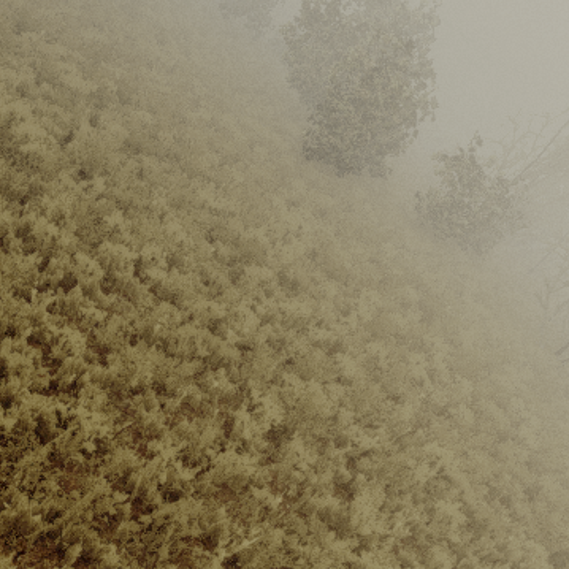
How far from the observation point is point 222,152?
1376cm

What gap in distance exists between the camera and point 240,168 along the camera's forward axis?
13.5 m

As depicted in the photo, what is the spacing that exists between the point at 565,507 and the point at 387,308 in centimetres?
517

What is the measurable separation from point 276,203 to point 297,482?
7950 mm

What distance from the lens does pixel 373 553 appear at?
18.9 ft

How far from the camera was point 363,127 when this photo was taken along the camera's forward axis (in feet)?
54.1

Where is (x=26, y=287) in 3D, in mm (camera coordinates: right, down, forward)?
(-2946, 42, 5787)

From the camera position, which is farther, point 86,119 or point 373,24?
point 373,24

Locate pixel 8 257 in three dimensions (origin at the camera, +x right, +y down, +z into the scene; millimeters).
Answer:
(-3213, -308, 5923)

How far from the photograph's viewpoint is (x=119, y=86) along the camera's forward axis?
1256 centimetres

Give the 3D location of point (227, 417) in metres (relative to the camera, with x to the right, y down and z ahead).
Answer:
(-0.76, 1.78, 6.71)

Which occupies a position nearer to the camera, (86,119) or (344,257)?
(86,119)

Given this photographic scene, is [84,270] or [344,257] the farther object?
[344,257]

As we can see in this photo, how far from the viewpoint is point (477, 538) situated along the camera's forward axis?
7.55 m

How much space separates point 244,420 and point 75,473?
1.98 meters

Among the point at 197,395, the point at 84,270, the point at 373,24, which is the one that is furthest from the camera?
the point at 373,24

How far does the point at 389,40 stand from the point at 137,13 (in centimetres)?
1015

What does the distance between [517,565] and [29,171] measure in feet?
31.9

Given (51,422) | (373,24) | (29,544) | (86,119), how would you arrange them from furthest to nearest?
(373,24) → (86,119) → (51,422) → (29,544)

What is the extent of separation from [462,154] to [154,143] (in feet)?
40.4

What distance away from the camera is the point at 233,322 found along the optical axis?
7834 mm

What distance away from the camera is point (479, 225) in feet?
69.4

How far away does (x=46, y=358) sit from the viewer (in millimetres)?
5804
